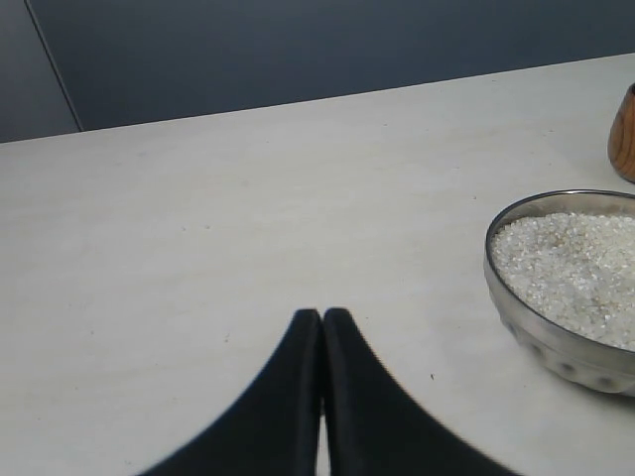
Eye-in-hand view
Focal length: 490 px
1. How much extra depth does pixel (527, 114) have over pixel (353, 411)?
A. 33 centimetres
B. 58 centimetres
B. 58 centimetres
2. How much extra depth does pixel (563, 112) have over pixel (622, 249)?
A. 33 centimetres
B. 18 centimetres
A. 33 centimetres
3. How much extra depth does pixel (303, 46) have over pixel (281, 148)?
A. 49 centimetres
B. 19 centimetres
C. 30 centimetres
D. 12 centimetres
C. 30 centimetres
4. need distance pixel (622, 249) to pixel (527, 114)
A. 23 centimetres
B. 38 centimetres
C. 61 centimetres
B. 38 centimetres
5. Checking: how far is pixel (325, 122) from my camera right now?
A. 695 centimetres
B. 150 centimetres
C. 70 centimetres
D. 323 centimetres
C. 70 centimetres
